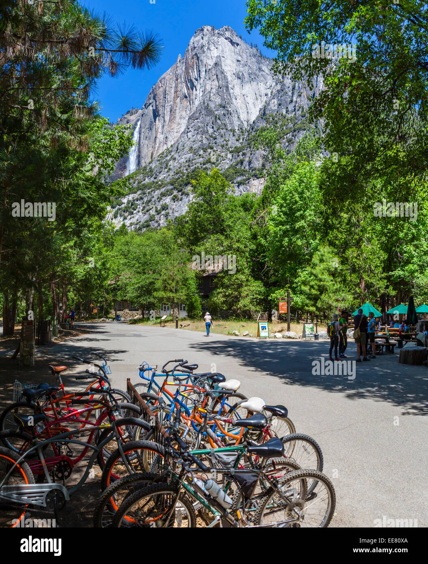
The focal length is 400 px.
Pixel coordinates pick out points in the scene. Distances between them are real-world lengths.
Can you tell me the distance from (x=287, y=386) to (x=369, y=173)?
7.97 metres

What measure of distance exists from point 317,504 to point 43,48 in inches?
320

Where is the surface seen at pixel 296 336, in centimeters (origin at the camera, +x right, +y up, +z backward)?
(550, -366, -2684)

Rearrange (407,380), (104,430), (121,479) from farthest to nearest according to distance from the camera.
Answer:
(407,380)
(104,430)
(121,479)

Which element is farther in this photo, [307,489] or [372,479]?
[372,479]

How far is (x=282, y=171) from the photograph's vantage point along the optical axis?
4984 centimetres

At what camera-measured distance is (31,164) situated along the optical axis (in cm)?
723

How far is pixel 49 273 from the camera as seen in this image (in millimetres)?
20953

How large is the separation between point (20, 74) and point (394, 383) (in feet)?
36.1

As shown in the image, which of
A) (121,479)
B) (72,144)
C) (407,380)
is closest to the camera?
(121,479)

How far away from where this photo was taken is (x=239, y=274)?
42.8 m

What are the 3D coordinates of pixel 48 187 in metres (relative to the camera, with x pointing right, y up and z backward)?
(-3.39, 1.93, -8.20)

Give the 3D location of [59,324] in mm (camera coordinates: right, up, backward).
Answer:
(-11406, -3162, -29609)

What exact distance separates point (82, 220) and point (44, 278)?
3.87 metres

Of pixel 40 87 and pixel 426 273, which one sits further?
pixel 426 273

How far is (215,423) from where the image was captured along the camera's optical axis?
438cm

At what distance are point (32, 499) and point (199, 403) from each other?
2.14m

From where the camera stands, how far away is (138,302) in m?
53.9

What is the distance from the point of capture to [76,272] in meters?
23.4

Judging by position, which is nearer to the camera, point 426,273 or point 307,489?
point 307,489

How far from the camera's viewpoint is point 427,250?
115 ft

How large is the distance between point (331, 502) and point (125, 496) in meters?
1.77

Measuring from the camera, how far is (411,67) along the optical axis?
36.9 feet
